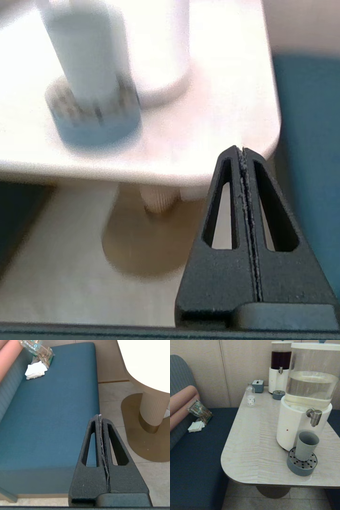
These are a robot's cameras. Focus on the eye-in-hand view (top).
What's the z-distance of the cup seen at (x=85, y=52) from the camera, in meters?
Its depth is about 0.376m.
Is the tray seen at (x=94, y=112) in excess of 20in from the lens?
Nope.
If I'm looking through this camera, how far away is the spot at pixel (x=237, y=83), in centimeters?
Its depth is about 54.8cm.
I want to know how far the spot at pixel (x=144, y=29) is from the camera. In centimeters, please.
It's 43.1cm away.
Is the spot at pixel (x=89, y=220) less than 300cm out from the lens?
Yep.
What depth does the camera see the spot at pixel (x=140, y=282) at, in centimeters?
Roughly 105.8cm.
